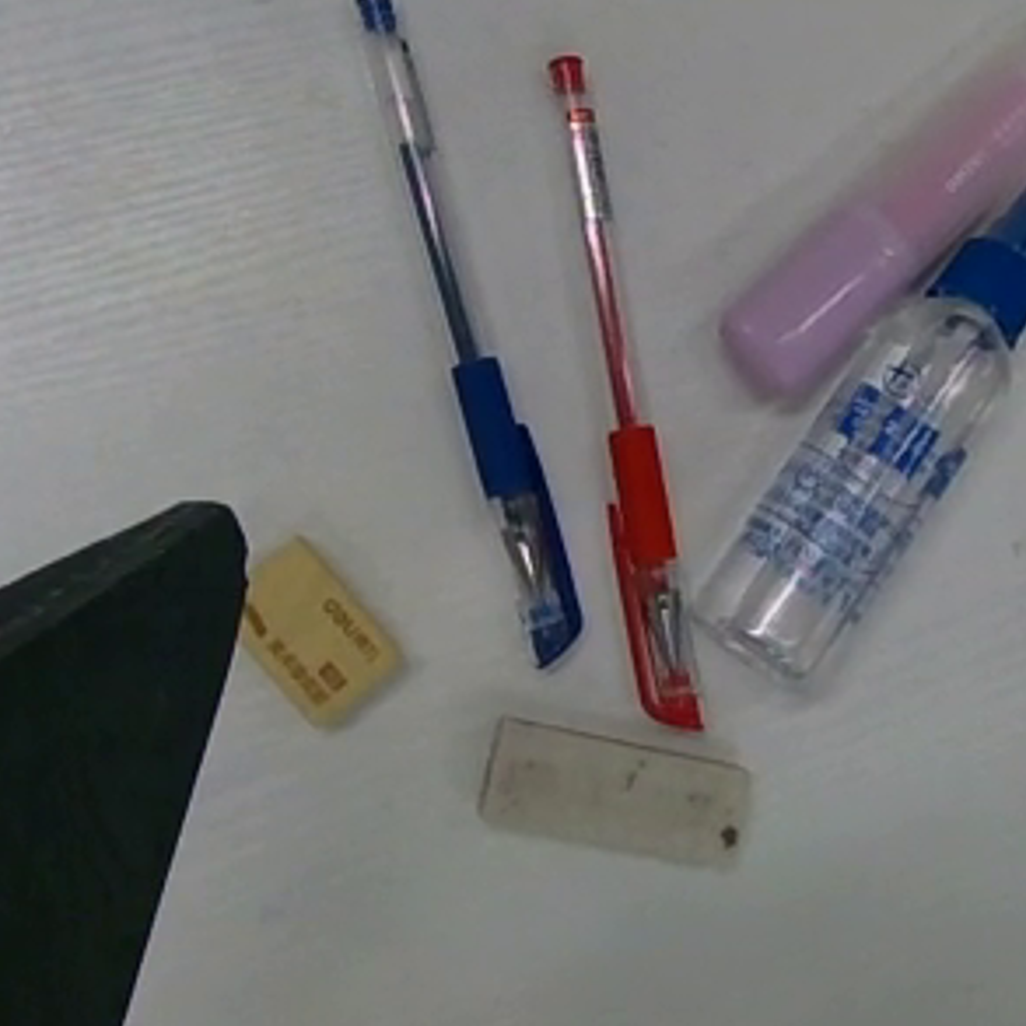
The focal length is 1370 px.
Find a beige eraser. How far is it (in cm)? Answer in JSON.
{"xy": [323, 628], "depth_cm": 26.5}
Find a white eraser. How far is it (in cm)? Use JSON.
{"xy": [611, 789], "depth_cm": 27.5}
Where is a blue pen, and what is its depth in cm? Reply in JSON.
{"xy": [449, 327], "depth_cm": 29.0}
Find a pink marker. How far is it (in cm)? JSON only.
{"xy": [905, 208], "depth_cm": 30.6}
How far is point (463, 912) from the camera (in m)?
0.275
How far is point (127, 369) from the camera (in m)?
0.273
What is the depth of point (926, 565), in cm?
31.0
